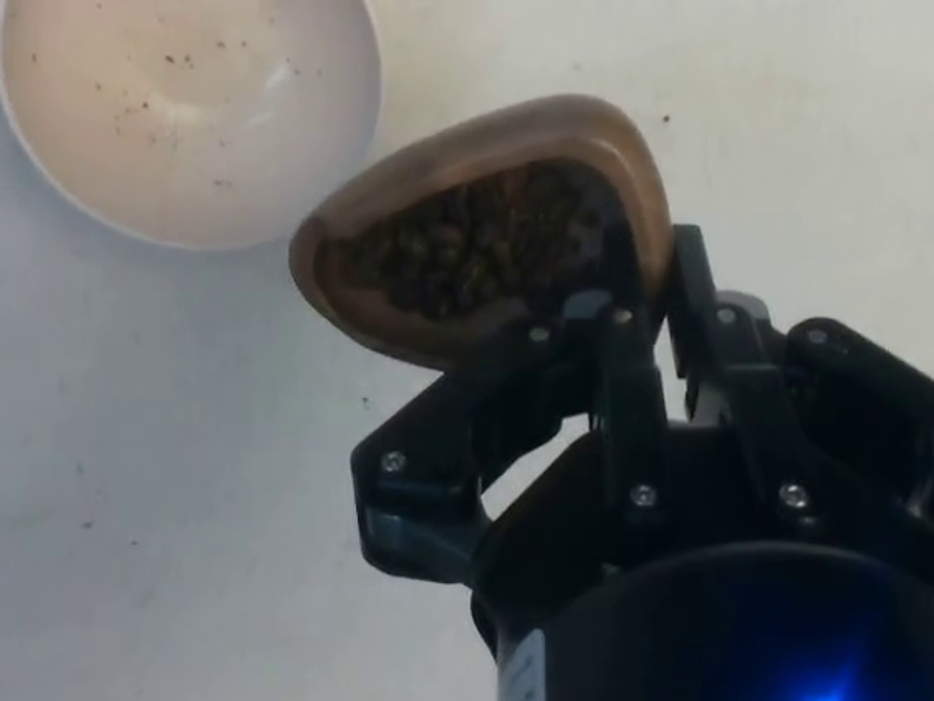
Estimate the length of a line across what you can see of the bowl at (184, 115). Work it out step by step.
True span ≈ 11.4 cm
Edge pixels: (10, 125), (375, 125)
Apparent span = 375 - 10 = 365 px
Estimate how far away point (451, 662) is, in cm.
58.9
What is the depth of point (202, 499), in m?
0.482
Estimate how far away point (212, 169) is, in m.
0.380
